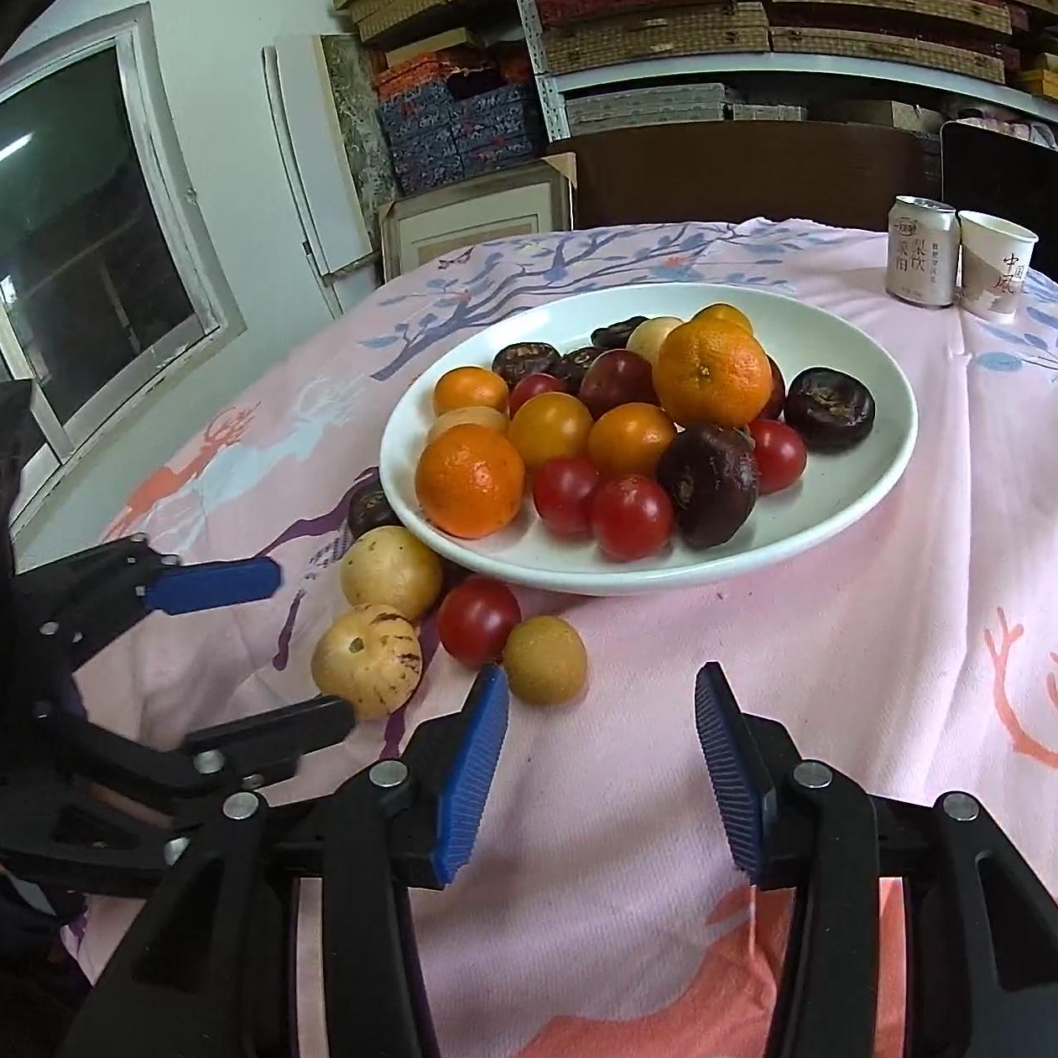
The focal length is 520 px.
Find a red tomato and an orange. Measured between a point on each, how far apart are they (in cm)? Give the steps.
Red tomato: at (631, 509), depth ≈ 17.4 cm
Orange: at (467, 476), depth ≈ 18.4 cm
Gap in the image plane ≈ 6.0 cm
Depth gap = 18.4 - 17.4 = 1.0 cm
Distance = √(gap in the image plane² + depth gap²) = √(6.0² + 1.0²) = 6.1 cm
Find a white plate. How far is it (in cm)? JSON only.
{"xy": [841, 487], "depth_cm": 19.6}
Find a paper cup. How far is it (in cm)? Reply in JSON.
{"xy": [994, 248], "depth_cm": 26.5}
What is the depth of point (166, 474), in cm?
34.8
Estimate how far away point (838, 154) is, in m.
0.784
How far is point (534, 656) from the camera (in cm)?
15.2
